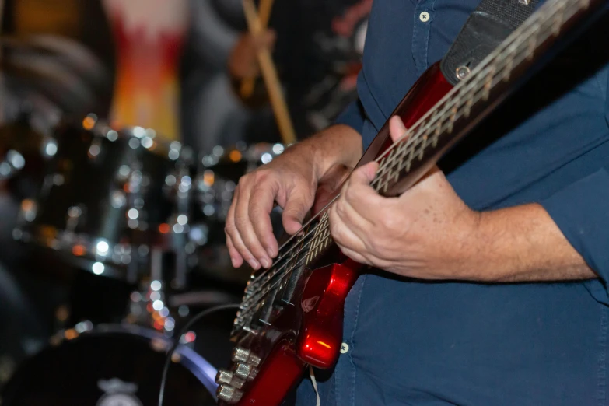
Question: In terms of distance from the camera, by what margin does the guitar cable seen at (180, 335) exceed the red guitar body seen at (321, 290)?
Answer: 22.1 cm

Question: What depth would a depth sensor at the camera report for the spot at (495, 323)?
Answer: 91.4 cm

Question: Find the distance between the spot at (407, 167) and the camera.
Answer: 83.7 cm

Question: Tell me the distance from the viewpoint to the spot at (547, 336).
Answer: 90.6 cm

